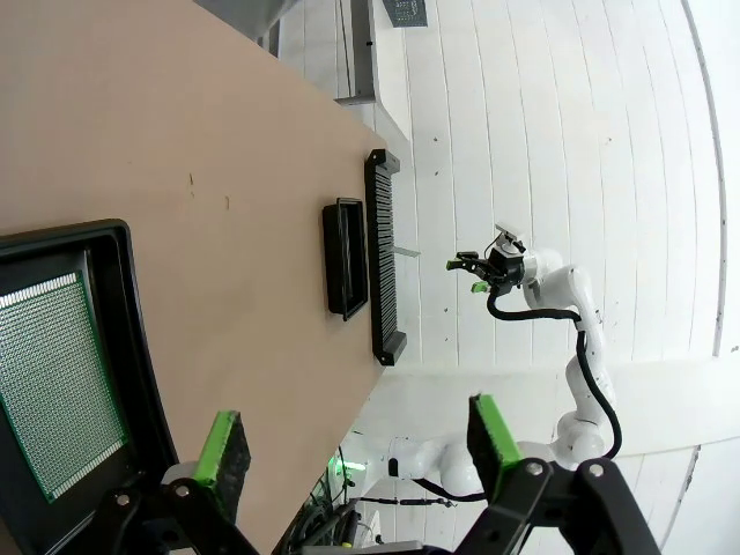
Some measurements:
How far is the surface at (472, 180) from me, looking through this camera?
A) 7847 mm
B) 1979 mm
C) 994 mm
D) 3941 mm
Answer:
B
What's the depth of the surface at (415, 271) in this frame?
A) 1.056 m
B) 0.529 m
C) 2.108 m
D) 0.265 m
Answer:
C
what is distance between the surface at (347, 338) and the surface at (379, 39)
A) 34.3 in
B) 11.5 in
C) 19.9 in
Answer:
A
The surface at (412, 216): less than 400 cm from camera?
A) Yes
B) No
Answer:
A
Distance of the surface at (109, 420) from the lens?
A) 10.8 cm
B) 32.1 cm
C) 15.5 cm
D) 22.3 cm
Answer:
D
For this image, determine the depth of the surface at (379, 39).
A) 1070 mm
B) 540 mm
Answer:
A
